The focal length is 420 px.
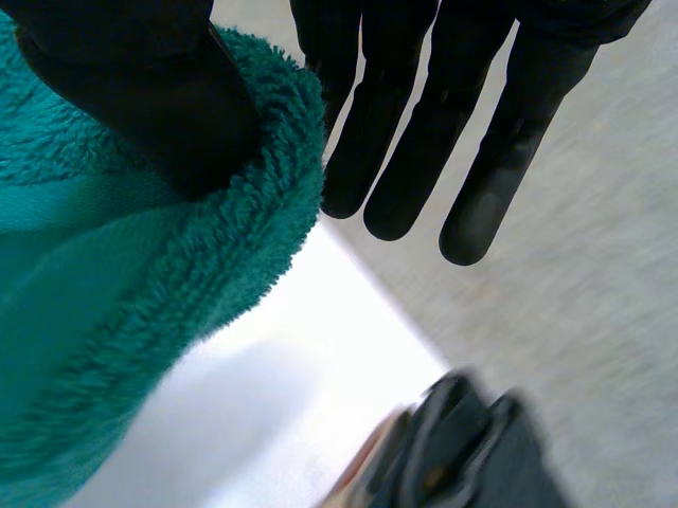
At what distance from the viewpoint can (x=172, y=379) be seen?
353mm

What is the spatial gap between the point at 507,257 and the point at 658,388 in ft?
0.92

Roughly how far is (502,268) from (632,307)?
18.4 centimetres

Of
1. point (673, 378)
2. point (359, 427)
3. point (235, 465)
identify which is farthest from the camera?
point (673, 378)

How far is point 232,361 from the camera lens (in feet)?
1.34

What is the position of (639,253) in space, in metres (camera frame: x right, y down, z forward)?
(0.425, 0.004, 0.579)

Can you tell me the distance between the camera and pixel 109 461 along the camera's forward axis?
0.28m

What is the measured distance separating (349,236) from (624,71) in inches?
18.31

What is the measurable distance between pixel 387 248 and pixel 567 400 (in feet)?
1.23

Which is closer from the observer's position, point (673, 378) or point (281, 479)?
point (281, 479)

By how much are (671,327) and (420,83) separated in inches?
20.08

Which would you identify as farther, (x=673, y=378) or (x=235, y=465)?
(x=673, y=378)

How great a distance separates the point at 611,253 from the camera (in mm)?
592

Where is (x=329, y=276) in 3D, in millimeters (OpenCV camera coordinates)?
(-8, 41, 654)

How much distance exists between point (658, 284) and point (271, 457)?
565 mm

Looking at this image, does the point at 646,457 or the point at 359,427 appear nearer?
the point at 359,427

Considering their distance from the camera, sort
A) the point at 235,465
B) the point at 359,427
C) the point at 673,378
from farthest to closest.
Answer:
the point at 673,378 → the point at 359,427 → the point at 235,465

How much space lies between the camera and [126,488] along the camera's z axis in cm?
27.9

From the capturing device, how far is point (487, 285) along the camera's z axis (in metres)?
0.67

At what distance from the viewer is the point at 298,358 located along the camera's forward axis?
47.6 centimetres

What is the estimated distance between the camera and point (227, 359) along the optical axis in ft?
1.33

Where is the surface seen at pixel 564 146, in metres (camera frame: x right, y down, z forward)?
(0.326, -0.148, 0.591)

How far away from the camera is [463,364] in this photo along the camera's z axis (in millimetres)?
714
